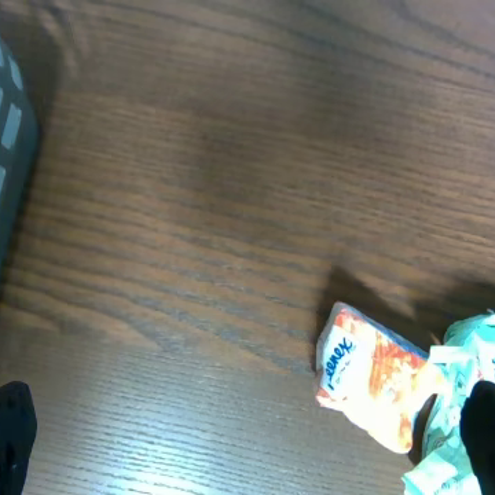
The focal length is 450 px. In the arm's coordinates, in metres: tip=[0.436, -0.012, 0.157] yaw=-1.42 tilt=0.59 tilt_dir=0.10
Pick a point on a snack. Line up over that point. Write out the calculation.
Snack: at (378, 378)
Going straight down, the gripper lands at: (234, 345)
Offset right in the image ≈ 0.070 m
Offset up in the image ≈ -0.013 m
Image right, in the arm's axes = (cos(yaw), sin(yaw)) = (cos(-1.42), sin(-1.42)) = (0.150, -0.989)
Image up, in the arm's axes = (-sin(yaw), cos(yaw)) = (0.989, 0.150)
Move = offset right * image right + offset up * image up = 0.070 * (0.150, -0.989) + (-0.013) * (0.989, 0.150) = (-0.002, -0.071) m
New position = tip + move = (0.436, -0.012) + (-0.002, -0.071) = (0.434, -0.083) m
Length of the move = sqrt((-0.002)^2 + (-0.071)^2) = 0.071 m
Lined up before moving (within 0.02 m)? 0.071 >= 0.02, so no
